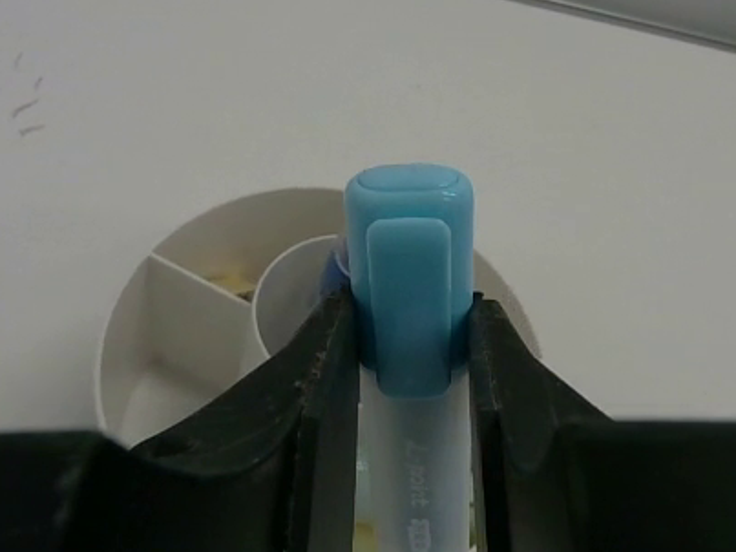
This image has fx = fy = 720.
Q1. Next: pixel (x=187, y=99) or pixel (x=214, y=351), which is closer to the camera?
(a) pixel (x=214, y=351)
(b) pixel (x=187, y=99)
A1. (a)

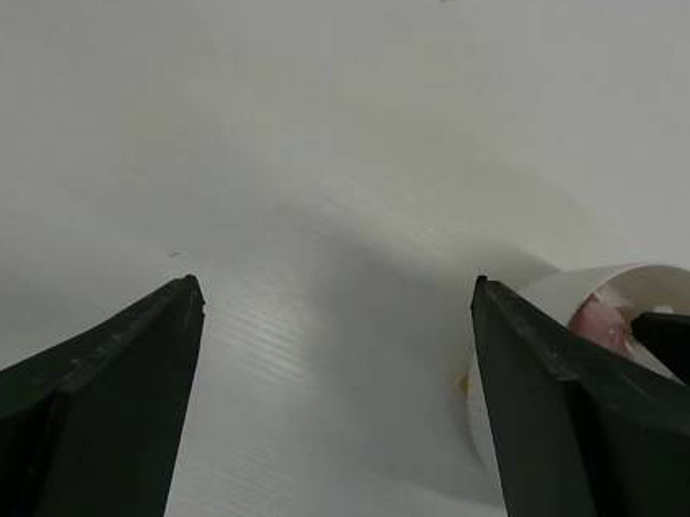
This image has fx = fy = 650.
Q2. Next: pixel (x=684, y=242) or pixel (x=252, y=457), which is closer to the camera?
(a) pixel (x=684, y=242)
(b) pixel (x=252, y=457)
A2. (b)

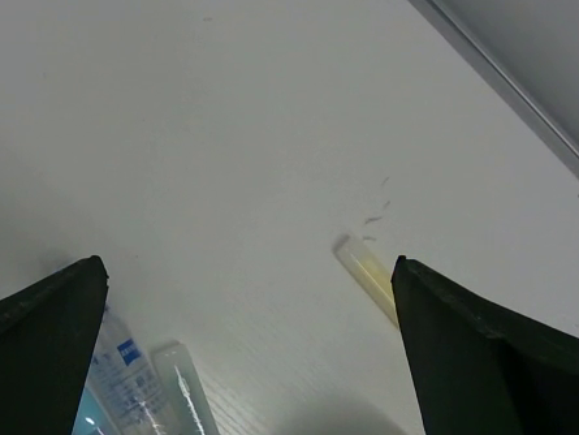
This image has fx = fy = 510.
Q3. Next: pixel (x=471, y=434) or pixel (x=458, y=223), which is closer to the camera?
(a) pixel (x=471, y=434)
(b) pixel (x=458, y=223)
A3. (a)

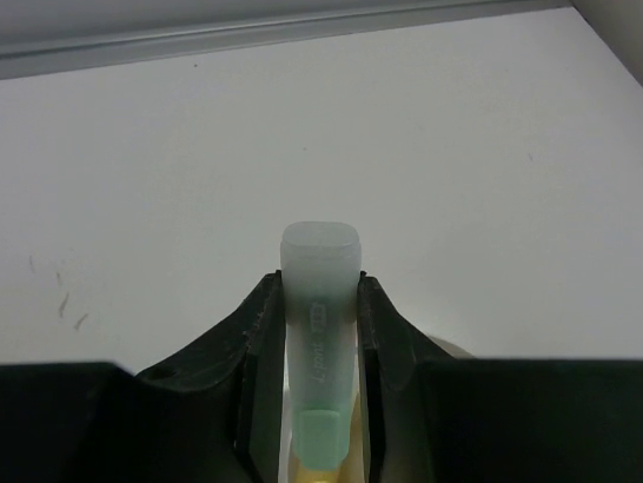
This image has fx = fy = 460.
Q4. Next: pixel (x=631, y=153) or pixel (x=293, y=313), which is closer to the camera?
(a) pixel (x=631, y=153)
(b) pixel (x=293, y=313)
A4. (b)

